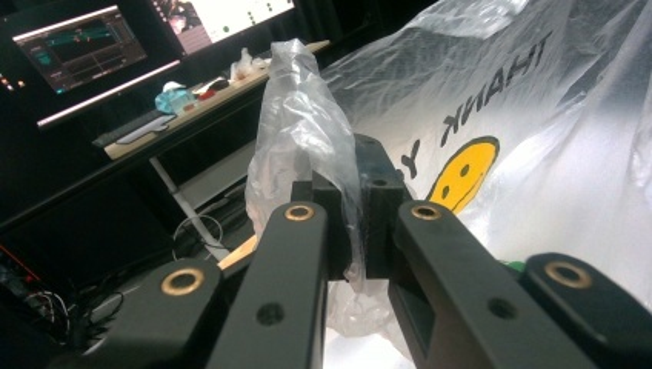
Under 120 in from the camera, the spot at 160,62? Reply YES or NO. YES.
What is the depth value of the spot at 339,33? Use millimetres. 1646 mm.
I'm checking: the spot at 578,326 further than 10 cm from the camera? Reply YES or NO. NO.
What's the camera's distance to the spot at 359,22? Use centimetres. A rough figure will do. 158 cm.
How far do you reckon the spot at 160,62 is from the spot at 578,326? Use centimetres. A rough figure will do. 168 cm.
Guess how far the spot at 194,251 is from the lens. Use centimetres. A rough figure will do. 171 cm.
